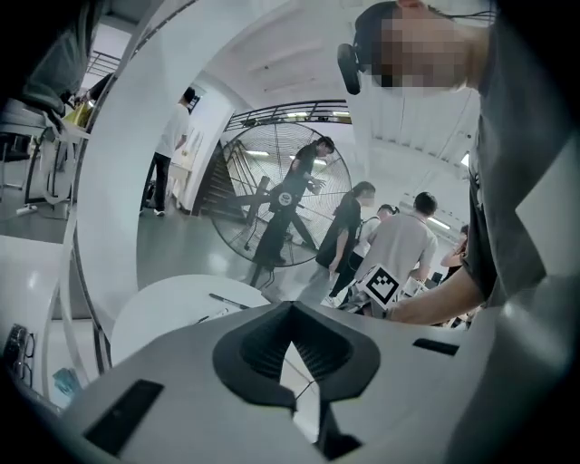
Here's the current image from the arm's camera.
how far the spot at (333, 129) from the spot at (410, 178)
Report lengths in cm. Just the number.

191.3

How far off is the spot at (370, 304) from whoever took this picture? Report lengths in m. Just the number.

0.208

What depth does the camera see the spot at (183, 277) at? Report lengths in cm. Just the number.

37.4

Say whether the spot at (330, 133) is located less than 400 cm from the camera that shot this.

Yes

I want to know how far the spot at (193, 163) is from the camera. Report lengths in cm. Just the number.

198.9

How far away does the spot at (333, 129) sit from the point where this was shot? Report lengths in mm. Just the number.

2267

